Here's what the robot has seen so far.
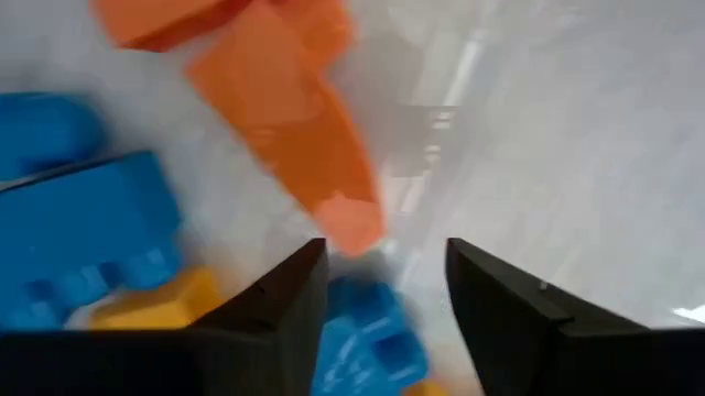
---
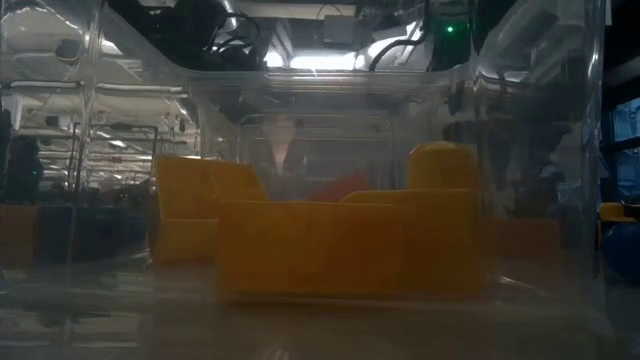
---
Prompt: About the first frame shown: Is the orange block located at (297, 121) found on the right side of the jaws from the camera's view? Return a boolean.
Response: False

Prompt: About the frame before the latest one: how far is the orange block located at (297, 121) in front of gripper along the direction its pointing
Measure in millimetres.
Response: 38 millimetres.

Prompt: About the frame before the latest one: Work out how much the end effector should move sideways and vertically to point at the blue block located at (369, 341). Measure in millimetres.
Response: Left: 3 millimetres, then down: 67 millimetres.

